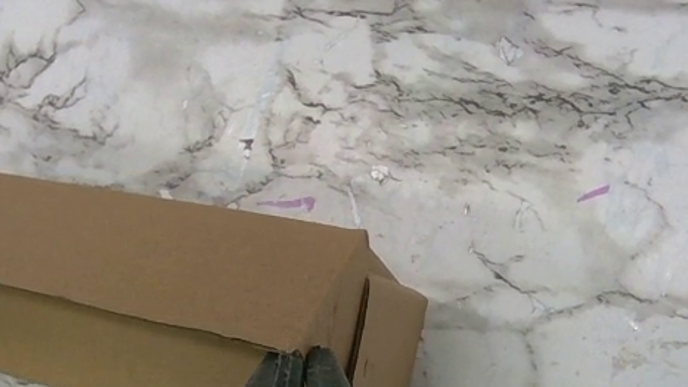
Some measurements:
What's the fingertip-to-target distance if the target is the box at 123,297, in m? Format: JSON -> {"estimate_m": 0.05}
